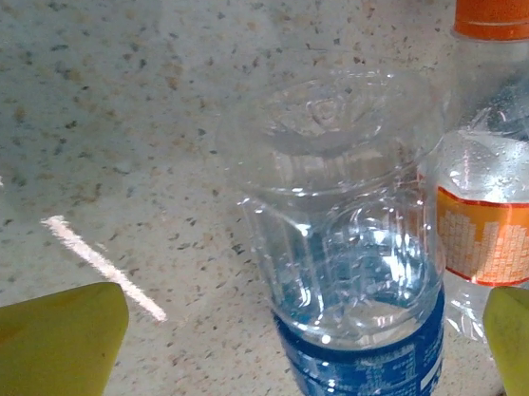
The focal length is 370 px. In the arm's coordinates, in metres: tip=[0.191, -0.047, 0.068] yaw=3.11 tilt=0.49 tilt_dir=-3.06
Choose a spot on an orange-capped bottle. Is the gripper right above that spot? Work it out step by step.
Orange-capped bottle: pixel (502, 158)
Going straight down, the gripper lands at: (235, 204)
Offset right in the image ≈ 0.078 m
Offset up in the image ≈ 0.021 m
Image right, in the arm's axes = (cos(yaw), sin(yaw)) = (cos(3.11), sin(3.11)) = (-1.000, 0.032)
Image up, in the arm's axes = (-sin(yaw), cos(yaw)) = (-0.032, -1.000)
Move = offset right × image right + offset up × image up = 0.078 × (-1.000, 0.032) + 0.021 × (-0.032, -1.000) = (-0.079, -0.019) m
New position = tip + move = (0.191, -0.047) + (-0.079, -0.019) = (0.112, -0.066) m
Length of the move = √((-0.079)² + (-0.019)²) = 0.081 m
Lined up (within 0.02 m)? 0.081 ≥ 0.02, so no
